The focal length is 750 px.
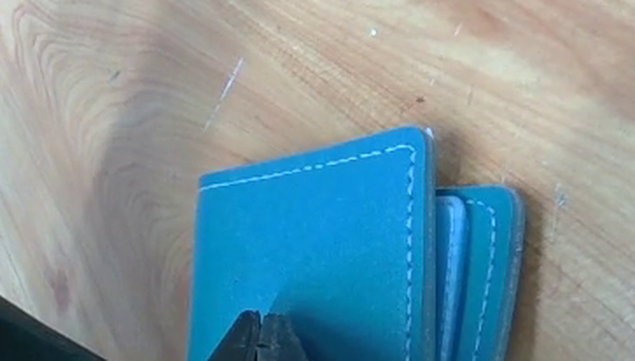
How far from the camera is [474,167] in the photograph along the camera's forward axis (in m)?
0.135

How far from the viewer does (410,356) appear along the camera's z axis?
12.5cm

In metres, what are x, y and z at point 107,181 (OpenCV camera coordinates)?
(-0.067, 0.001, 0.241)

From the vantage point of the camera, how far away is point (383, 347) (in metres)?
0.129

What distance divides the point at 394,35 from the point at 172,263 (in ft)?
0.300

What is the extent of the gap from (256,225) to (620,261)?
0.242 ft

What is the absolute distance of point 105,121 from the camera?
0.245 m

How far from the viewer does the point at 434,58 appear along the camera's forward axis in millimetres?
145

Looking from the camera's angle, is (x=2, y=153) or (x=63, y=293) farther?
(x=2, y=153)

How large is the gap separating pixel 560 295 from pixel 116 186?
0.155m

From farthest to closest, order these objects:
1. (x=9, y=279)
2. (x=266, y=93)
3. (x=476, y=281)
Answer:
(x=9, y=279)
(x=266, y=93)
(x=476, y=281)

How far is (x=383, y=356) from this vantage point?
129 mm

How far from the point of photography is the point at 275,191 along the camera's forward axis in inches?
6.11

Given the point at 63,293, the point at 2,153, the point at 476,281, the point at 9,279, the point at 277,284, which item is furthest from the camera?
the point at 2,153

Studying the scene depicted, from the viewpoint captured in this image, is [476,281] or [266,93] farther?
[266,93]

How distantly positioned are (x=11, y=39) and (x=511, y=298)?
0.269 meters

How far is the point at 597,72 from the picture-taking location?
4.72 inches

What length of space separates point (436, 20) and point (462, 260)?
0.048 metres

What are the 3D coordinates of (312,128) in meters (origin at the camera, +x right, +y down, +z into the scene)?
(-0.001, -0.011, 0.169)

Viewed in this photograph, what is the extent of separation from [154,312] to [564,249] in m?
0.126

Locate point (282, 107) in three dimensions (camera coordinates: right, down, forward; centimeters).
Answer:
(-0.8, -1.7, 17.8)

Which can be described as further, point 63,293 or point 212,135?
point 63,293

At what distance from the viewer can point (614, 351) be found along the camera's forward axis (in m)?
0.111
